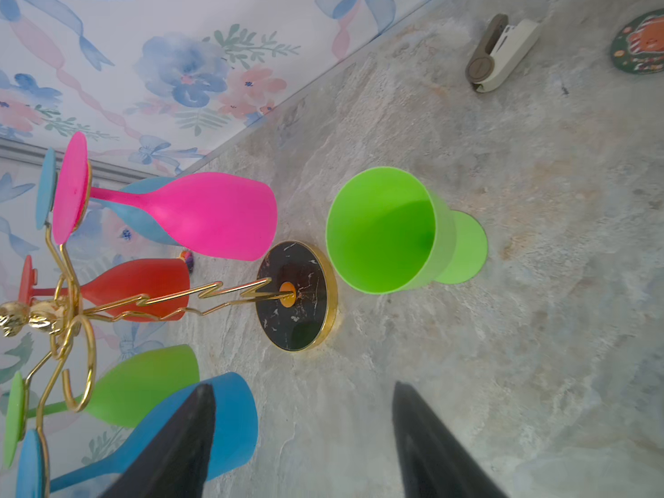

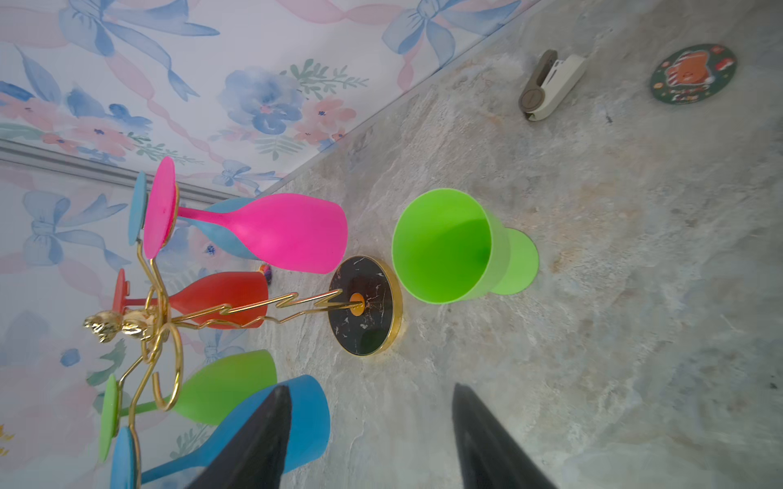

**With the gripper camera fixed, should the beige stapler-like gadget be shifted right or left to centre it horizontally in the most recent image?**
left

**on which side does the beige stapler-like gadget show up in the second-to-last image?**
right

